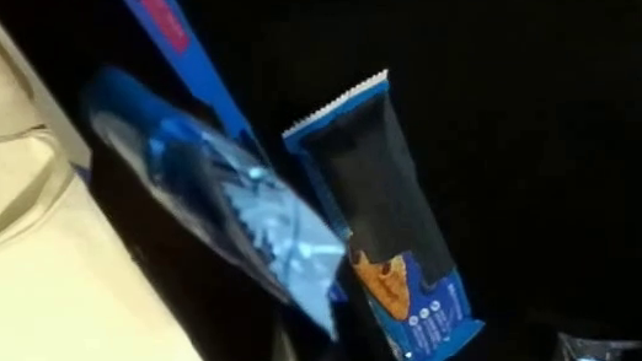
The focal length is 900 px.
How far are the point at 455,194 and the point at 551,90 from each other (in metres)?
0.062

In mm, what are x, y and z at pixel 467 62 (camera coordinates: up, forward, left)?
(50, 413, -61)

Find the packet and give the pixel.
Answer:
(226, 193)

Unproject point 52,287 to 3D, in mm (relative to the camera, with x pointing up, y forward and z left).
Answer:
(-40, 321, 99)

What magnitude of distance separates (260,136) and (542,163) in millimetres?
137

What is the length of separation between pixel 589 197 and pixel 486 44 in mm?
94

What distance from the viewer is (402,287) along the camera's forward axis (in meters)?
0.407

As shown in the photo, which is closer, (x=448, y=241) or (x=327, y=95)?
(x=327, y=95)

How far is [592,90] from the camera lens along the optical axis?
0.439 m

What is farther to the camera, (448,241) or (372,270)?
(448,241)

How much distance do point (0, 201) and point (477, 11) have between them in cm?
21.7

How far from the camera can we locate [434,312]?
16.36 inches

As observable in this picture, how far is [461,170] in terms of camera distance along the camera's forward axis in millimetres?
424

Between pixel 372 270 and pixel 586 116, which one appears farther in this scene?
pixel 586 116

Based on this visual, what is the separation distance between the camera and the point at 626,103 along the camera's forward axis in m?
0.448

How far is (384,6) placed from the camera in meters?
0.393

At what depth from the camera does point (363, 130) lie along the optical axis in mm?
396

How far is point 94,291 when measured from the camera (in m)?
0.327
